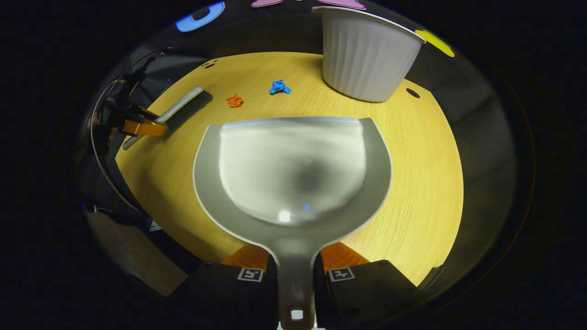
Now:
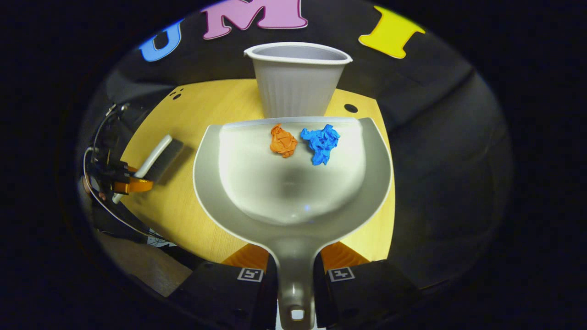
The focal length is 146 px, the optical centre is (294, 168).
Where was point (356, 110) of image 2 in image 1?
[418, 96]
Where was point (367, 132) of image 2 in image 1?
moved
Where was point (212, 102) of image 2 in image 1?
[252, 67]
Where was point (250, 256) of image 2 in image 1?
on the gripper
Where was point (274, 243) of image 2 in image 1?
on the gripper
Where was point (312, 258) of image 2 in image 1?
on the gripper
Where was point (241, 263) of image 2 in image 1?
on the gripper
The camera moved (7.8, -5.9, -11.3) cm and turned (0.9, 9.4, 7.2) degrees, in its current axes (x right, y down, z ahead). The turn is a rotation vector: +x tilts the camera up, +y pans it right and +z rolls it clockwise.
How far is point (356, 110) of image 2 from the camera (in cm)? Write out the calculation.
Match in image 1: (418, 96)
Lens distortion: too large to triangulate
Depth ≈ 45.1 cm
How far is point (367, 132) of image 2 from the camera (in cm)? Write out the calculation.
Match in image 1: it moved, so can't triangulate
Depth ≈ 16.2 cm
